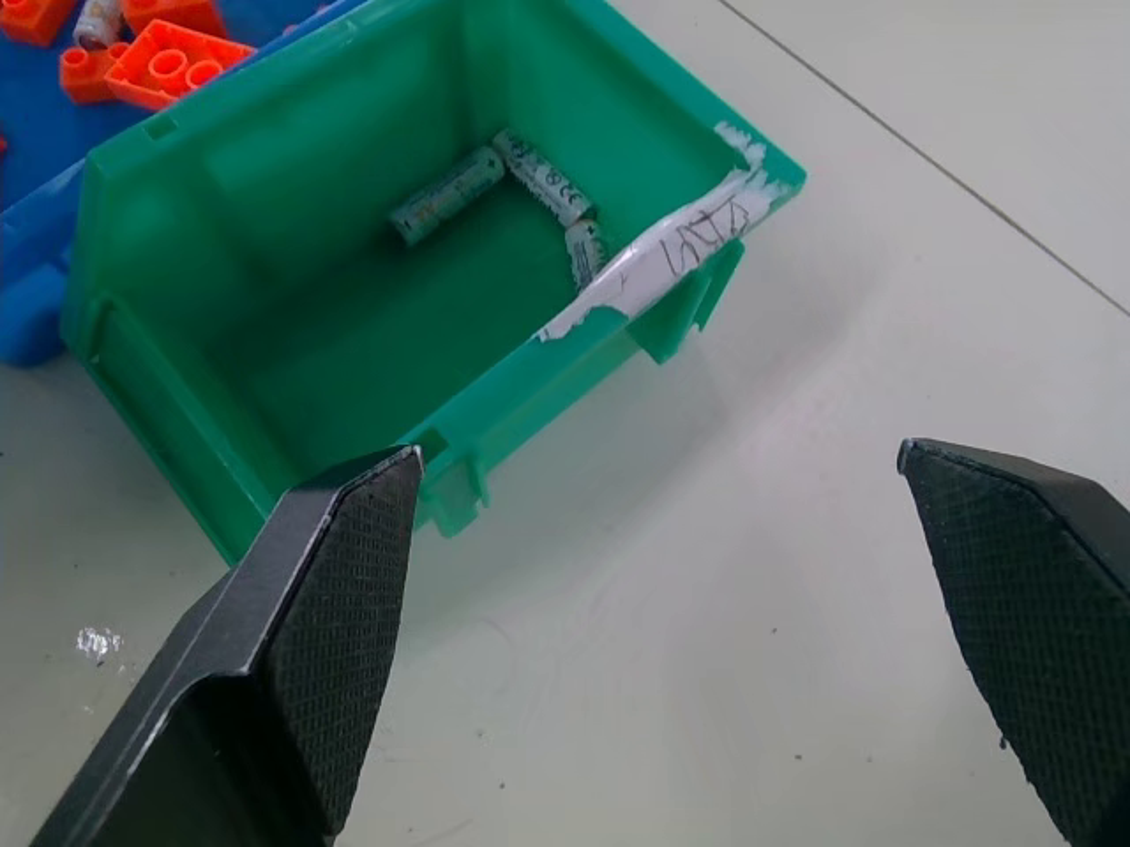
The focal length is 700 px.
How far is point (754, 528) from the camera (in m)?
0.221
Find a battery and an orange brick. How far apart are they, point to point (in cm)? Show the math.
Battery: pixel (535, 172), depth ≈ 25.4 cm
Orange brick: pixel (83, 69), depth ≈ 25.6 cm
Gap in the image plane ≈ 17.4 cm
Depth gap = 25.6 - 25.4 = 0.2 cm
Straight-line distance = √(gap in the image plane² + depth gap²) = √(17.4² + 0.2²) = 17.4 cm
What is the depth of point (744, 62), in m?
0.297
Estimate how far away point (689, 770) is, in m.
0.192
